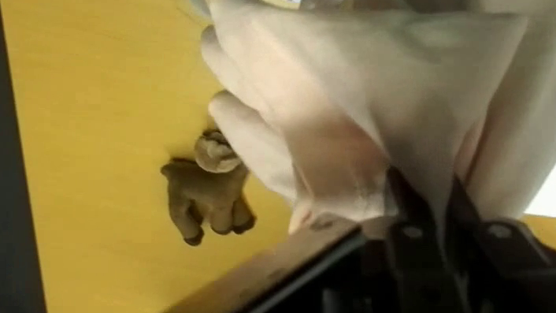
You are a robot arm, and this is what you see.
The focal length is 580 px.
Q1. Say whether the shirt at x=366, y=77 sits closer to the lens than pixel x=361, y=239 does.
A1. no

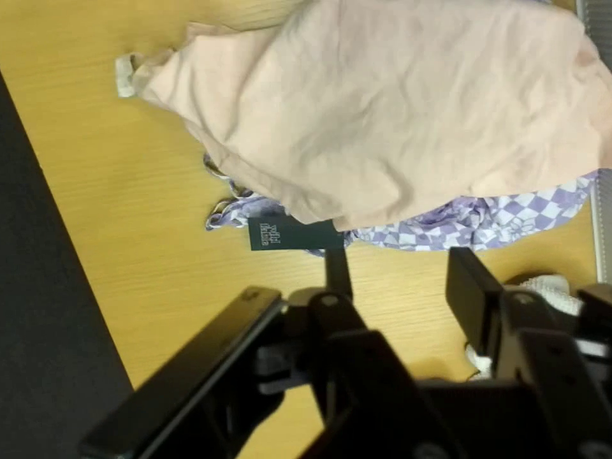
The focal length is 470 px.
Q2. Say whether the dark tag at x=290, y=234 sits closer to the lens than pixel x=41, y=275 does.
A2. yes

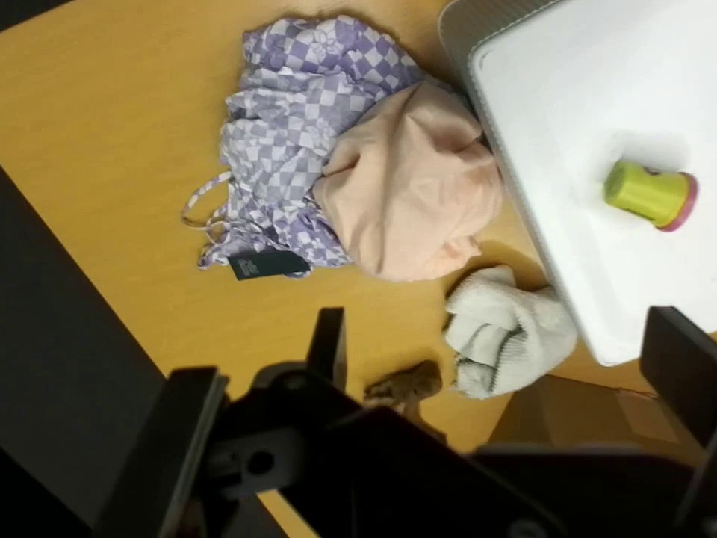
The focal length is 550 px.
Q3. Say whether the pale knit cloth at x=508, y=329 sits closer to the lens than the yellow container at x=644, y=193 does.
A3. no

